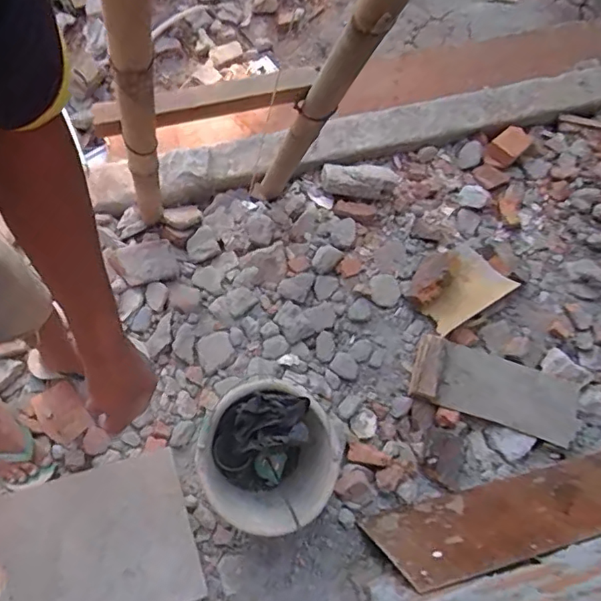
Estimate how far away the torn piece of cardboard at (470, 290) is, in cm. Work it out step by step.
Edge pixels: (437, 334), (516, 281)
Actual size ≈ 23.9 cm
Apparent size = √((516 − 437)² + (334 − 281)²) = 95 px
Focal length ≈ 530 px
Distance = focal length × actual size ÷ apparent size = 530 × 23.9 ÷ 95 = 133.3 cm
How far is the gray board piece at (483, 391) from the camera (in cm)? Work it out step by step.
Edge pixels: (413, 365), (579, 422)
Actual size ≈ 41.3 cm
Apparent size = √((579 − 413)² + (422 − 365)²) = 176 px
Distance = focal length × actual size ÷ apparent size = 530 × 41.3 ÷ 176 = 124.4 cm
